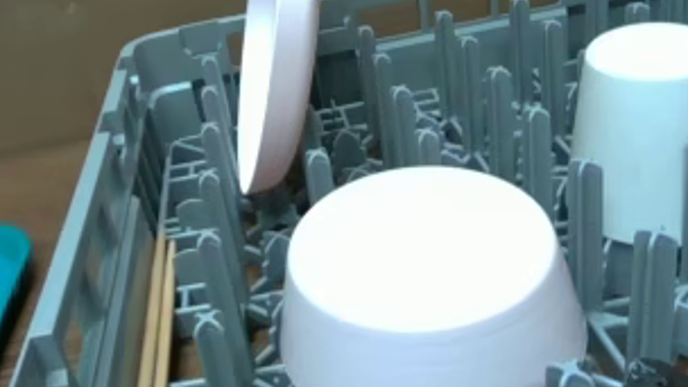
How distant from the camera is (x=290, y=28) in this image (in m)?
0.333

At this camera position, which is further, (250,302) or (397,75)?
(397,75)

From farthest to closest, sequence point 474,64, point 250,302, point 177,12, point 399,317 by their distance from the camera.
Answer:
point 177,12 → point 474,64 → point 250,302 → point 399,317

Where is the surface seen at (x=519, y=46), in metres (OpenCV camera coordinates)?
(0.122, -0.104, 0.523)

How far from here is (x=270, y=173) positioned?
1.242ft

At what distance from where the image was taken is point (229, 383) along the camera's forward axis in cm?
26.7

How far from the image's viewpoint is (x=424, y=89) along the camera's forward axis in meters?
0.547

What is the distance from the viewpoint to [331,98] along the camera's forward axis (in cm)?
55.9

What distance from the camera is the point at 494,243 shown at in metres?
0.269

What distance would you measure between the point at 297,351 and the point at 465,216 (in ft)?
0.263

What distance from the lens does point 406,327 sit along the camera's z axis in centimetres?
24.6

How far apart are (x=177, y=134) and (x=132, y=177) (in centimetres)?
12.5

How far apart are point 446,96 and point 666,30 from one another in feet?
0.648

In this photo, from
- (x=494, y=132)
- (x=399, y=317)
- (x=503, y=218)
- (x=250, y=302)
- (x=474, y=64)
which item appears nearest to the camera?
(x=399, y=317)

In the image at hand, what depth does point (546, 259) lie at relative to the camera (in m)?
0.266

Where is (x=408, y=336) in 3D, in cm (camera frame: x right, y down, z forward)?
(2.0, 4.6, 24.6)

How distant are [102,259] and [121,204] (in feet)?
0.168

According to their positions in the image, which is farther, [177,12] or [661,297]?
[177,12]

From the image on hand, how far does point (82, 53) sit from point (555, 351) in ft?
1.519

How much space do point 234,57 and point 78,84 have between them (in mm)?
160

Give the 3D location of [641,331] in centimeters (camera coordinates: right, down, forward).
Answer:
(11.1, 5.1, 29.6)

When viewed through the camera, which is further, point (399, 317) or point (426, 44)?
point (426, 44)

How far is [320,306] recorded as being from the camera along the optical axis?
26.0 cm
